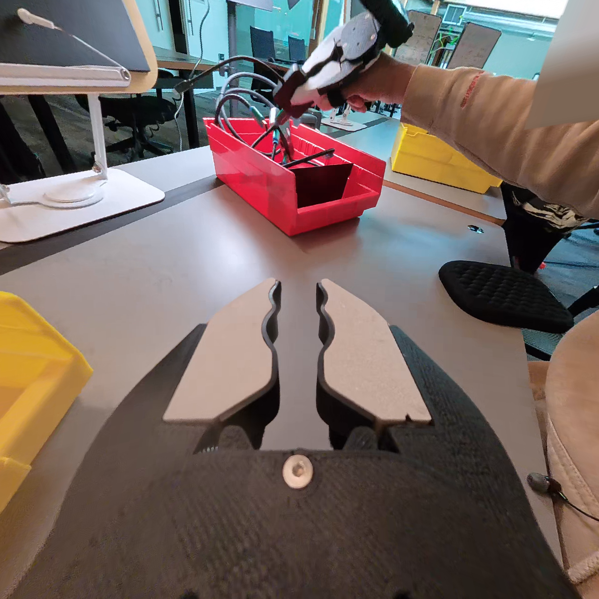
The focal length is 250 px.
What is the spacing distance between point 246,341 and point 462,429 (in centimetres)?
6.6

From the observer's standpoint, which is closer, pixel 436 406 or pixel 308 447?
pixel 436 406

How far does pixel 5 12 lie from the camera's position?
25.5 cm

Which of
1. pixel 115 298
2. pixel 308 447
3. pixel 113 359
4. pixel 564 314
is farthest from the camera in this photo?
pixel 564 314

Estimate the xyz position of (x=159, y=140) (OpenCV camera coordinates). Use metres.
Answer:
(-1.482, -1.676, 2.656)

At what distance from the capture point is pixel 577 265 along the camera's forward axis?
2.140m

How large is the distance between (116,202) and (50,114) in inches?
66.22

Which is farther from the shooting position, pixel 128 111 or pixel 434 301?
pixel 128 111

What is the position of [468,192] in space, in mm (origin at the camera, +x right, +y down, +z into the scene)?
(467, -296, 696)

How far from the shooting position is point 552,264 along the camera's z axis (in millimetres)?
2092

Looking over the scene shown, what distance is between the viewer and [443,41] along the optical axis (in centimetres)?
449.7

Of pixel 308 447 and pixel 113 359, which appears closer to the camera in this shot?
pixel 308 447

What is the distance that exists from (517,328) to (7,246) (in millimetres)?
663

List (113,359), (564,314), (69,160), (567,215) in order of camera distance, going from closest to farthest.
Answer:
1. (113,359)
2. (564,314)
3. (567,215)
4. (69,160)

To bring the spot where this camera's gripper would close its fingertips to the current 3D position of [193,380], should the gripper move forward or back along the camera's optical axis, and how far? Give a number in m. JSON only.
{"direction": "back", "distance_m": 0.072}

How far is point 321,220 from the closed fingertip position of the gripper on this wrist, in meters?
0.301

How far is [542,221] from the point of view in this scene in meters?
0.799

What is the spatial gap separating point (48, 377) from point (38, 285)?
0.176 meters

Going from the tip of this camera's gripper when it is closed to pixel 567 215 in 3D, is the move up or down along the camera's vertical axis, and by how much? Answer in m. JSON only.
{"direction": "up", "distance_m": 0.247}

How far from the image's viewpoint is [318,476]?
0.049m

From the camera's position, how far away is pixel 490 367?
0.949 ft

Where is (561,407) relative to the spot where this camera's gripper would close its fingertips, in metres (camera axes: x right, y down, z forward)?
(0.250, 0.112, 0.096)

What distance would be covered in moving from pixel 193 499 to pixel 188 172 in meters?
0.623

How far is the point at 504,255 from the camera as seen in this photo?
487 mm

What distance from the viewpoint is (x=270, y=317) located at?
0.098 metres

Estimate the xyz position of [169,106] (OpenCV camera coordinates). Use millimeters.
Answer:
(-958, -1424, 1857)

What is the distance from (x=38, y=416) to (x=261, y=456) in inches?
7.15
